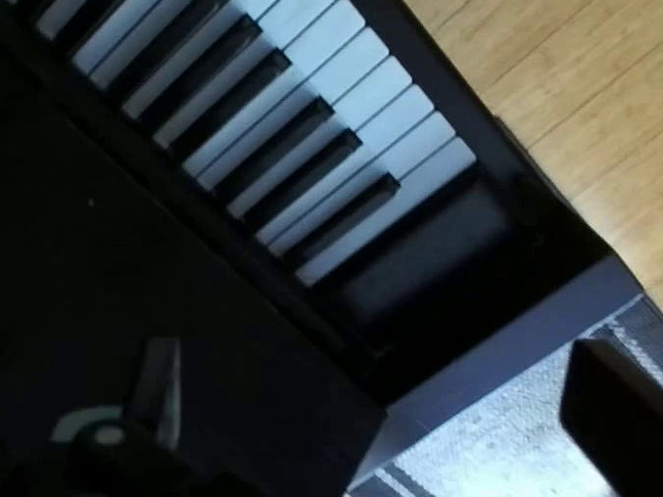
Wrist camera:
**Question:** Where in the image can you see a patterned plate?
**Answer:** patterned plate not found

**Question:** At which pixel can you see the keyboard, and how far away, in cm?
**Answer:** (286, 119), 46.4 cm

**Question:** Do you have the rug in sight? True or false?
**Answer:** true

